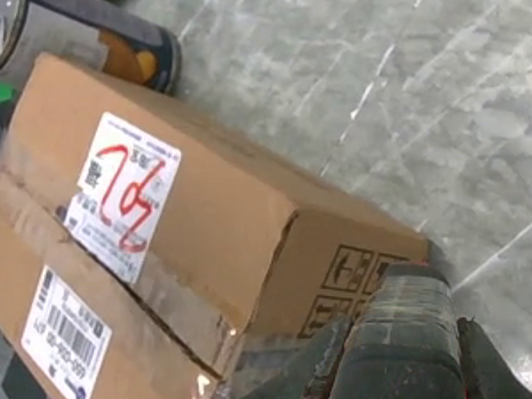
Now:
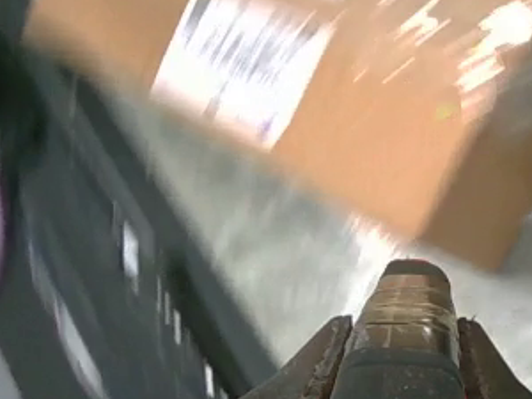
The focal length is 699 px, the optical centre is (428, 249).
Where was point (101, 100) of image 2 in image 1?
hidden
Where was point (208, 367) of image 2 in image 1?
out of view
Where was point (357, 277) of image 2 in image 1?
hidden
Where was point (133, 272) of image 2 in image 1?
out of view
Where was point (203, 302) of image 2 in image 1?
out of view
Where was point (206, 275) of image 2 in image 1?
out of view
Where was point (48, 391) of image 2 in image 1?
out of view
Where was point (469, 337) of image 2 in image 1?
on the gripper
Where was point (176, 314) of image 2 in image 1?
out of view
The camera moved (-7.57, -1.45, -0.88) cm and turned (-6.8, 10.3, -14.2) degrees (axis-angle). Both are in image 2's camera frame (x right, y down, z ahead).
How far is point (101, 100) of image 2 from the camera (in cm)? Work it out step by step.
In image 1: hidden, so can't triangulate
Depth by eye ≈ 44.6 cm
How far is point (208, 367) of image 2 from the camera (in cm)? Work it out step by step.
In image 1: out of view, so can't triangulate
Depth by eye ≈ 38.0 cm
